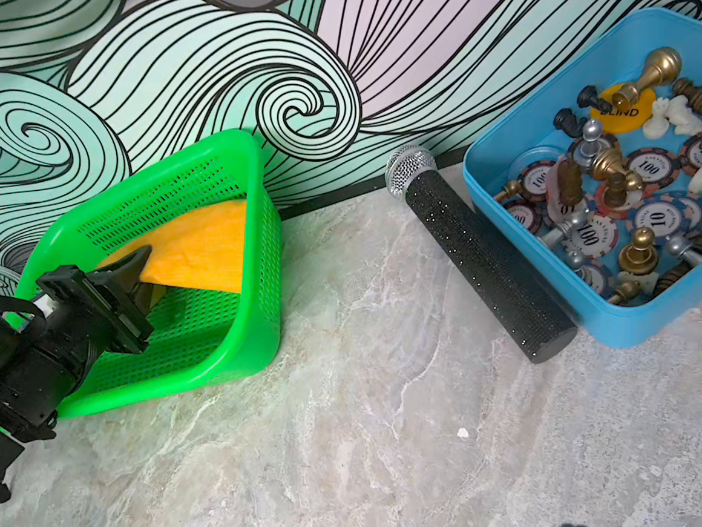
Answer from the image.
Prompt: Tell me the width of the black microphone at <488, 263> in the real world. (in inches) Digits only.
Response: 1.6

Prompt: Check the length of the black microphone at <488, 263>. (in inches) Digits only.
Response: 8.5

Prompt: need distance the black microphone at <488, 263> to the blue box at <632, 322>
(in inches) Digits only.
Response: 3.9

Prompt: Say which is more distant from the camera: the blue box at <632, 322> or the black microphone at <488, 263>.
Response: black microphone

